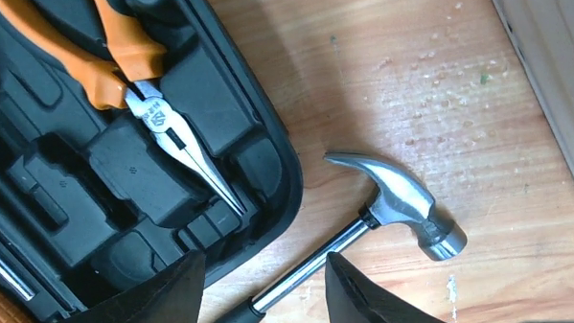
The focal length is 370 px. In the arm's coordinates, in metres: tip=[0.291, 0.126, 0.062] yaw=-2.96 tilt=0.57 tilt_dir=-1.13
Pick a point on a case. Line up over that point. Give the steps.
Case: pixel (87, 210)
Spot straight below the gripper: (271, 245)
Gap right in the picture ≈ -0.093 m
Gap up in the picture ≈ 0.010 m
Picture right, in the arm's axes = (cos(yaw), sin(yaw)) = (cos(-2.96), sin(-2.96)) = (-0.984, -0.181)
Picture up, in the arm's axes = (-sin(yaw), cos(yaw)) = (0.181, -0.984)
Move = gap right × picture right + gap up × picture up = -0.093 × (-0.984, -0.181) + 0.010 × (0.181, -0.984) = (0.093, 0.007) m
Goal = tip + move = (0.291, 0.126) + (0.093, 0.007) = (0.384, 0.133) m
Length of the move = √(0.093² + 0.007²) = 0.093 m
Lined up already (within 0.02 m)? 0.093 ≥ 0.02, so no
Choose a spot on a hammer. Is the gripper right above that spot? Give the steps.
Hammer: pixel (401, 200)
Spot straight below the gripper: (271, 245)
Gap right in the picture ≈ 0.055 m
Gap up in the picture ≈ 0.018 m
Picture right, in the arm's axes = (cos(yaw), sin(yaw)) = (cos(-2.96), sin(-2.96)) = (-0.984, -0.181)
Picture up, in the arm's axes = (-sin(yaw), cos(yaw)) = (0.181, -0.984)
Move = gap right × picture right + gap up × picture up = 0.055 × (-0.984, -0.181) + 0.018 × (0.181, -0.984) = (-0.051, -0.028) m
Goal = tip + move = (0.291, 0.126) + (-0.051, -0.028) = (0.240, 0.098) m
Length of the move = √((-0.051)² + (-0.028)²) = 0.058 m
Lined up (within 0.02 m)? 0.058 ≥ 0.02, so no
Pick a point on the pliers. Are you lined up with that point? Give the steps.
Pliers: pixel (120, 83)
Spot straight below the gripper: (271, 245)
Gap right in the picture ≈ -0.067 m
Gap up in the picture ≈ 0.068 m
Picture right, in the arm's axes = (cos(yaw), sin(yaw)) = (cos(-2.96), sin(-2.96)) = (-0.984, -0.181)
Picture up, in the arm's axes = (-sin(yaw), cos(yaw)) = (0.181, -0.984)
Move = gap right × picture right + gap up × picture up = -0.067 × (-0.984, -0.181) + 0.068 × (0.181, -0.984) = (0.078, -0.055) m
Goal = tip + move = (0.291, 0.126) + (0.078, -0.055) = (0.369, 0.071) m
Length of the move = √(0.078² + (-0.055)²) = 0.095 m
Lined up (within 0.02 m)? 0.095 ≥ 0.02, so no
